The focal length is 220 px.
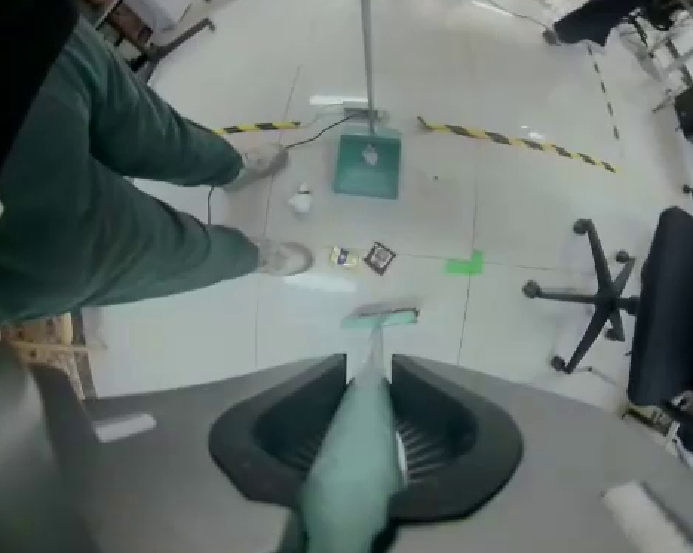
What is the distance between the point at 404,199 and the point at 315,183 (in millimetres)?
345

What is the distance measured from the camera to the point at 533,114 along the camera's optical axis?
2.108ft

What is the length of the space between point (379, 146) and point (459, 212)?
394mm

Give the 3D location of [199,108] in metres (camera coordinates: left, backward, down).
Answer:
(0.788, -0.868, -0.831)

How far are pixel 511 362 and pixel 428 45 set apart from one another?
1.482m

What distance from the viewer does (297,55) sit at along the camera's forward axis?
77.5 cm

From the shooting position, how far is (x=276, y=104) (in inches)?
31.73

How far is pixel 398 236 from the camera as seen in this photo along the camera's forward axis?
2.553ft

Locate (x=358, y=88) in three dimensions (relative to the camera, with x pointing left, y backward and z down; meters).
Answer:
(-0.033, -0.750, -0.792)

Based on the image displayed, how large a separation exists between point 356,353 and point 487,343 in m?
0.504

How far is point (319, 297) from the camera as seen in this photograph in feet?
2.747

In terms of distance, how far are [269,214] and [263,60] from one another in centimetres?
84.2

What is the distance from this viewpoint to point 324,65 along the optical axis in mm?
762

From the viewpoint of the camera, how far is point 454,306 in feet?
2.515

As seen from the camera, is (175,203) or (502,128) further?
(175,203)

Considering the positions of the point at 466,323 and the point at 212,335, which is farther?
the point at 212,335

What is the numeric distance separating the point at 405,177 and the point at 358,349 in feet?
2.200

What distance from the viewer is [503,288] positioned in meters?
0.733

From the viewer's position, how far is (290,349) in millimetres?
873

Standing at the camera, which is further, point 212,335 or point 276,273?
point 212,335

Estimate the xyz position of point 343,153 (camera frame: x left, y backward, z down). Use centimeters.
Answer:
(1.8, -75.7, -45.7)
